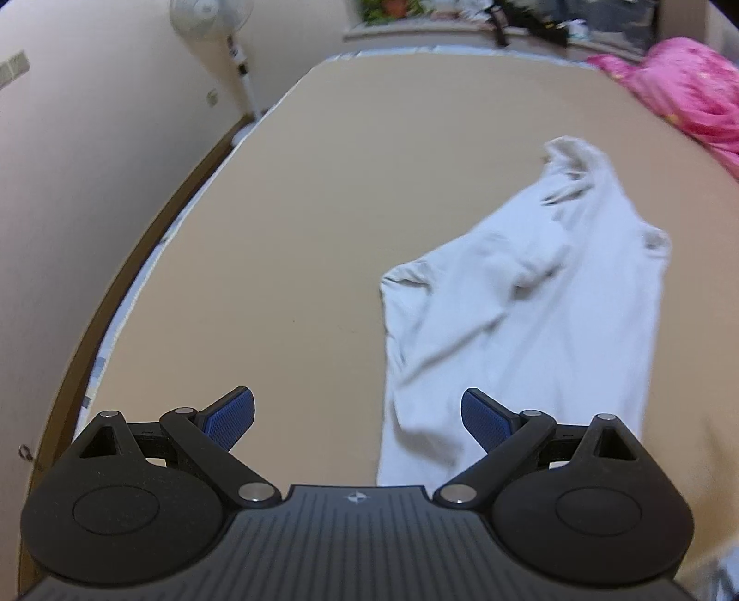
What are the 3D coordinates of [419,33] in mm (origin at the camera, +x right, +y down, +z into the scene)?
(405, -1846, 1576)

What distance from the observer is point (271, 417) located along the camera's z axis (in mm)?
293

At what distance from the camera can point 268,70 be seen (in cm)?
184.8

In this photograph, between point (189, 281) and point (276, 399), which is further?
point (189, 281)

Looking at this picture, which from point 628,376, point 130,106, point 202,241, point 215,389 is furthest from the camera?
point 130,106

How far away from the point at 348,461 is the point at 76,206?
158.1 centimetres

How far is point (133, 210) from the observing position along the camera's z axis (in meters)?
1.402

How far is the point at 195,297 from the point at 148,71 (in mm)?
1757

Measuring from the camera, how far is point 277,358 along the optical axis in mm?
327

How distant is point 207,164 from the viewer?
6.080 feet

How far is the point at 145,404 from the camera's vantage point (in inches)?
12.36

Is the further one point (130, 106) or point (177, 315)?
point (130, 106)

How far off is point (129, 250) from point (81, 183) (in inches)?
17.60

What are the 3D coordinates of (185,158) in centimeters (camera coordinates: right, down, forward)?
(-101.5, -97.3, 168.1)

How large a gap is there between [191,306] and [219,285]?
0.145 ft

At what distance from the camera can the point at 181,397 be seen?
0.314 m

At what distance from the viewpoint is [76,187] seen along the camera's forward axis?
1.032m

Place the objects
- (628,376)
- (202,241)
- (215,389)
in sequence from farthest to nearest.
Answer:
(202,241)
(215,389)
(628,376)

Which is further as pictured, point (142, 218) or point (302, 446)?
point (142, 218)

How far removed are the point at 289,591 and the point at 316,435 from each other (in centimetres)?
24.3

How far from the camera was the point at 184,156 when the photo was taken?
5.463 ft

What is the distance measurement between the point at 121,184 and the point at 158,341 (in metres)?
1.479

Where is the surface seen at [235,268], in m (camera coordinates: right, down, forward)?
(-0.154, -0.068, 0.414)
